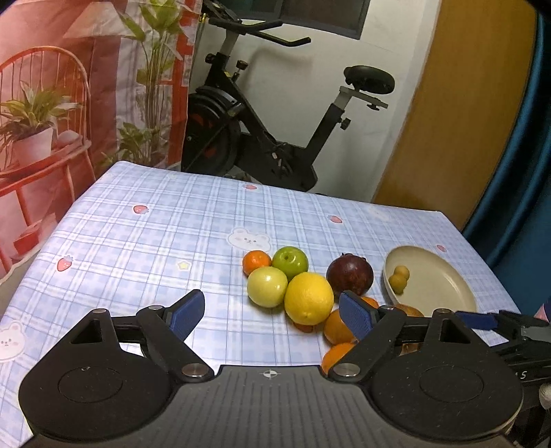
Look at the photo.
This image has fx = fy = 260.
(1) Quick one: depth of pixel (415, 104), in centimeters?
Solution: ~55.1 centimeters
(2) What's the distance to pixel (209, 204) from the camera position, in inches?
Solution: ~16.9 inches
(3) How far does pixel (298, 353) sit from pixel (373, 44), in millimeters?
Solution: ~1305 millimeters
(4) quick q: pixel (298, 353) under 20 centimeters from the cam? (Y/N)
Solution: N
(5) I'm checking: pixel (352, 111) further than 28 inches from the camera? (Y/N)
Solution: Y
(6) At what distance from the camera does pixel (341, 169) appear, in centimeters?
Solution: ~133.5 centimeters
